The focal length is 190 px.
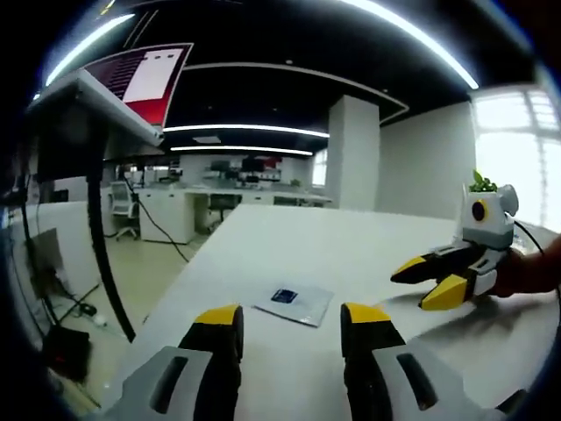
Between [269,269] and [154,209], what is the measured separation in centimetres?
261.1

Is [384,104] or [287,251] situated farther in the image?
[384,104]

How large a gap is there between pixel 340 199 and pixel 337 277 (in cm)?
265.5

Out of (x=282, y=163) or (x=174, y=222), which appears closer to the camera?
(x=174, y=222)

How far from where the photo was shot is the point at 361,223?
25.64 inches

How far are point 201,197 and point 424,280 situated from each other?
2.995 m

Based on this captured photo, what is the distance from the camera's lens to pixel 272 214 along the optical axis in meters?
0.696

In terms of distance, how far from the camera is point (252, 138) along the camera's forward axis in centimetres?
474.7

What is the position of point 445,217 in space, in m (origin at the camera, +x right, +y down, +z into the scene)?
(2.331, -0.062, 2.042)

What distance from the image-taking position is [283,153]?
491.7 cm

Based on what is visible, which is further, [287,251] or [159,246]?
[159,246]

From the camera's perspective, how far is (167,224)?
2.157 m

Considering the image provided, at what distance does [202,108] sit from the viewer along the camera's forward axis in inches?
127.95

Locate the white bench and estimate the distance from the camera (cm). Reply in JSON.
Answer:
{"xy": [289, 246], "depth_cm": 33.6}

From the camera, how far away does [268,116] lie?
3.811 meters

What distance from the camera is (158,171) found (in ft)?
12.608

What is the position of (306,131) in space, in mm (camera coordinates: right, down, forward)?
(431, -2276, 4301)

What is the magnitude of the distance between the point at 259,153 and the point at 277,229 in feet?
15.872

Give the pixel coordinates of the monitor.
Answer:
[140, 82]

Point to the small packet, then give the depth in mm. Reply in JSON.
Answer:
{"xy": [295, 303], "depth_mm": 168}
